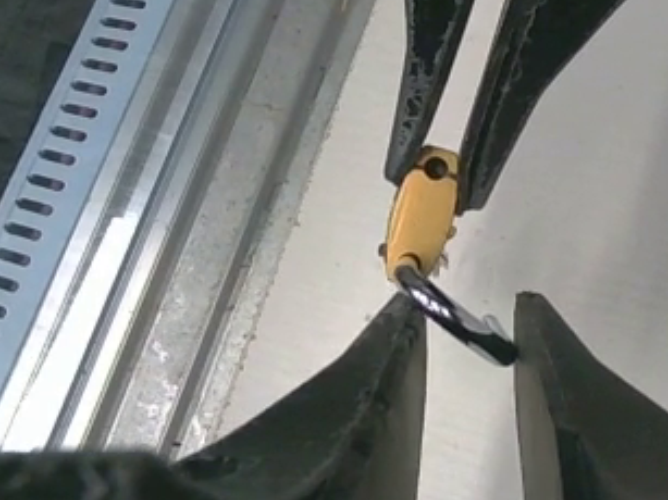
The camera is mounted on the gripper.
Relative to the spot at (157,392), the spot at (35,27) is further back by 6.6 cm.
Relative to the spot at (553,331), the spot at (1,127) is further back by 26.8 cm.
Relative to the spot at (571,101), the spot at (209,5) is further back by 6.5 cm.
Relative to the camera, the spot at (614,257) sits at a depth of 28.7 cm.
